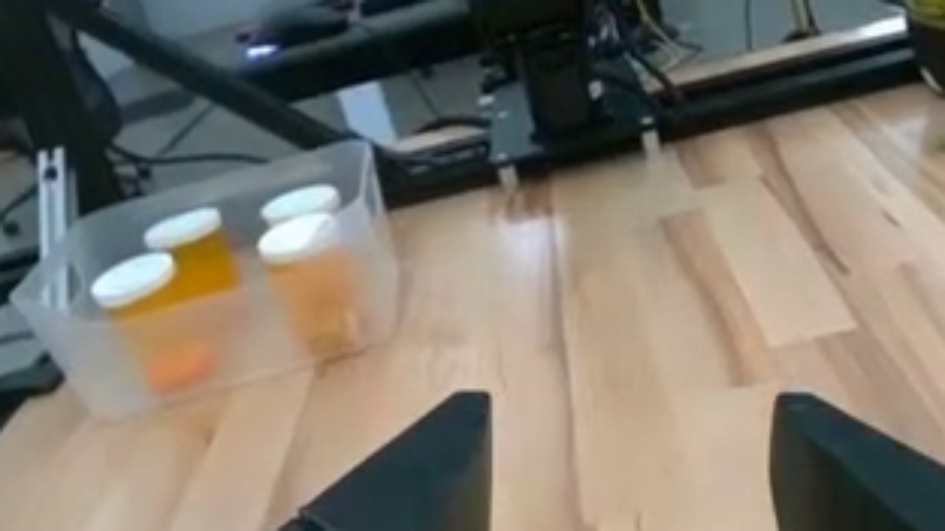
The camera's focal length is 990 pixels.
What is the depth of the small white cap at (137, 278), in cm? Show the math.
True size ≈ 4.6 cm
Opposite edges: (91, 294), (174, 267)
Size in pixels = √((174 − 91)² + (294 − 267)²) = 87 px
Distance = focal length × true size ÷ size in pixels = 990 × 4.6 ÷ 87 = 52.3 cm
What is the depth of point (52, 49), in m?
0.688
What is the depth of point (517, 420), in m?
0.445
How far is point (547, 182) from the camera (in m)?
0.708
